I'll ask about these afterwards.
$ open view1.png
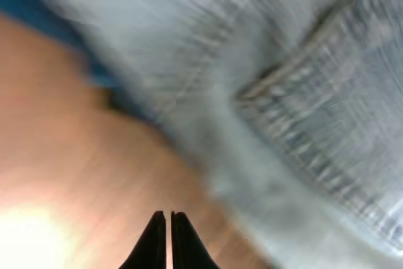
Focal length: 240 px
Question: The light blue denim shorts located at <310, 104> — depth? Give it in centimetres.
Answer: 9.5 centimetres

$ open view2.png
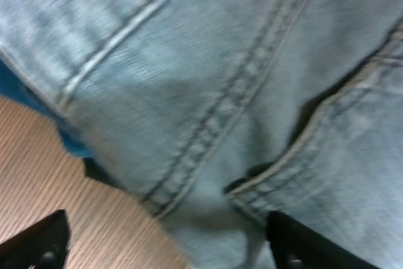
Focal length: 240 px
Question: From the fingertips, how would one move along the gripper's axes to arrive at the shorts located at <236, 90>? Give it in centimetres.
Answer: 2.0 centimetres to the right; 5.1 centimetres up; 0.5 centimetres forward

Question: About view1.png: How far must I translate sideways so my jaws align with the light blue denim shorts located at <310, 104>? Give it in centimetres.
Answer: 5.4 centimetres to the right

